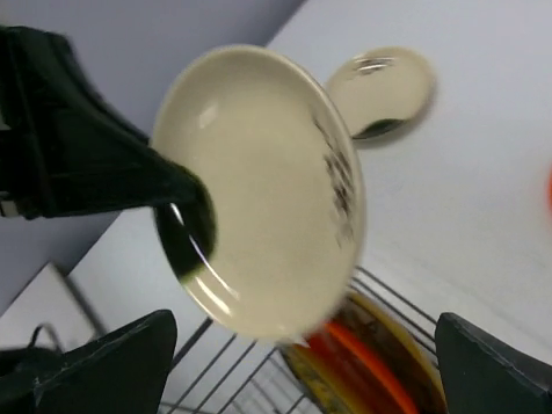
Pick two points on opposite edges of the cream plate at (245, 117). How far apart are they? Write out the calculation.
Actual size: about 14.8 cm
Edge pixels: (232, 47), (295, 336)
Size in the image = sqrt((295 - 232)^2 + (336 - 47)^2) = 296 px
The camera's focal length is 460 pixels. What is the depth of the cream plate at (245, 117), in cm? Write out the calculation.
Distance = focal length * actual size / size in the image = 460 * 14.8 / 296 = 23.0 cm
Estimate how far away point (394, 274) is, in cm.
48.8
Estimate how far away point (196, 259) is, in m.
0.28
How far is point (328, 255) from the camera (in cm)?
22.5
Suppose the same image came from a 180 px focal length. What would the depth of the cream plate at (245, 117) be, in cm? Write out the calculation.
Distance = focal length * actual size / size in the image = 180 * 14.8 / 296 = 9.0 cm
